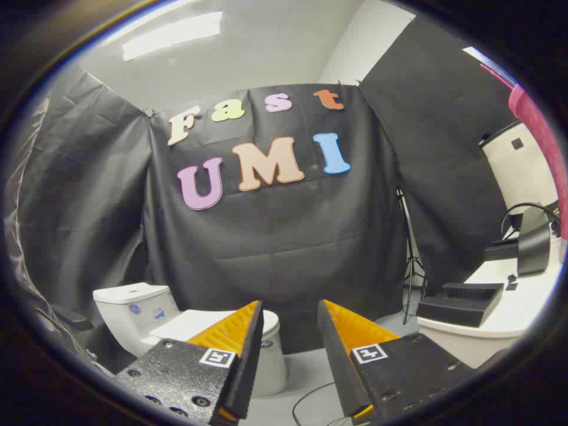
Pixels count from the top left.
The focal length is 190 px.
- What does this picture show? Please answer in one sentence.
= A fisheye view from a gripper shows a booth hung with black cloth, with colourful letters on the back wall and a white toilet below.
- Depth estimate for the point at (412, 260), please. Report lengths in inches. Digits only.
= 42.3
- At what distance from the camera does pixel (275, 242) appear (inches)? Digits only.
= 36.4
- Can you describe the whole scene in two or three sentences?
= Two black gripper fingers with yellow-orange inner faces and small black-and-white markers reach in from the bottom of the view. Beyond them, a white toilet stands on a pale floor in front of black cloth, where colourful letters spell "Fast UMI". On the right is a white surface with dark objects on it, and a bright light shines from the ceiling.
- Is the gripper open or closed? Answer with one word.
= Open
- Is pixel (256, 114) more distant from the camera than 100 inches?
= No.
